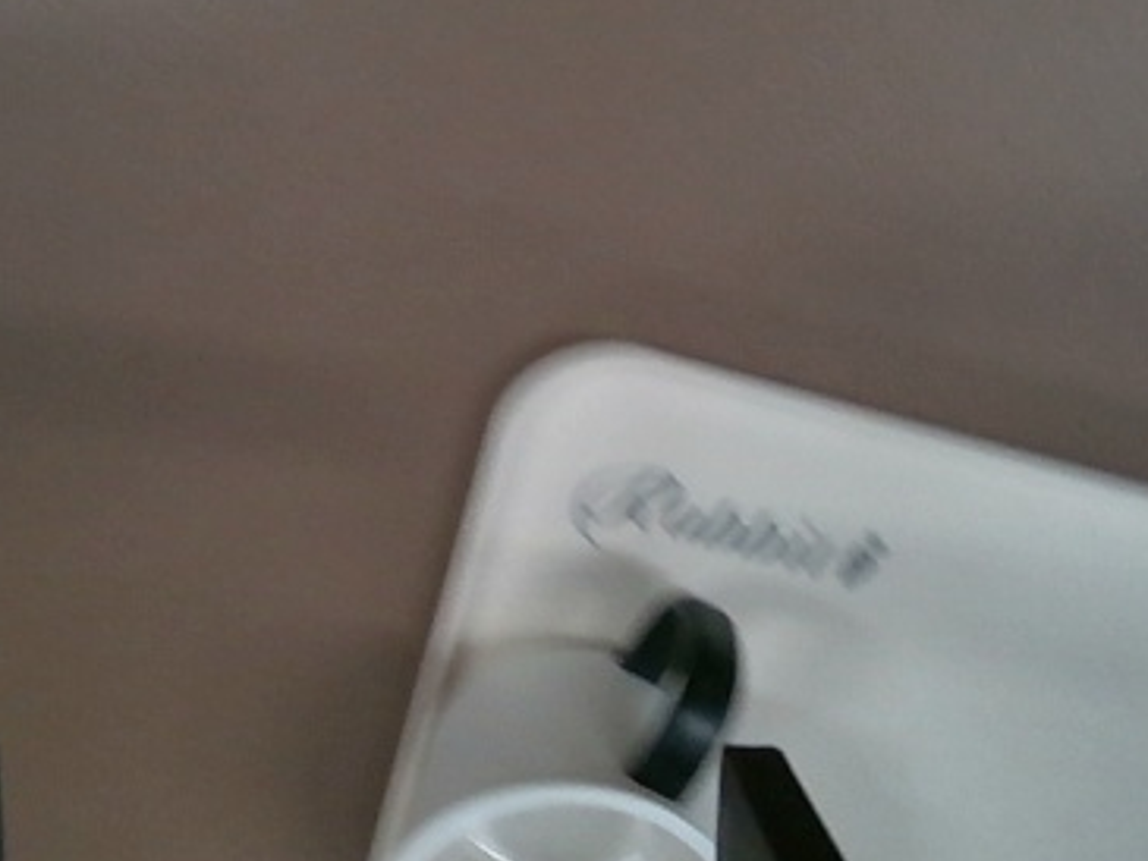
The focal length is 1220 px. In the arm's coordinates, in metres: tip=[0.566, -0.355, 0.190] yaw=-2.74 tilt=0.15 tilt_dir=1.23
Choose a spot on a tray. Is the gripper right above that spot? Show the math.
Tray: pixel (1099, 711)
Spot straight below the gripper: (467, 433)
Offset right in the picture ~ 0.180 m
Offset up in the picture ~ -0.080 m
Picture right, in the arm's axes = (cos(yaw), sin(yaw)) = (cos(-2.74), sin(-2.74)) = (-0.920, -0.391)
Picture up, in the arm's axes = (-sin(yaw), cos(yaw)) = (0.391, -0.920)
Move = offset right * picture right + offset up * picture up = 0.180 * (-0.920, -0.391) + (-0.080) * (0.391, -0.920) = (-0.197, 0.003) m
Goal = tip + move = (0.566, -0.355) + (-0.197, 0.003) = (0.369, -0.352) m
Distance to move = sqrt((-0.197)**2 + 0.003**2) = 0.197 m
Lined up (within 0.02 m)? 0.197 >= 0.02, so no
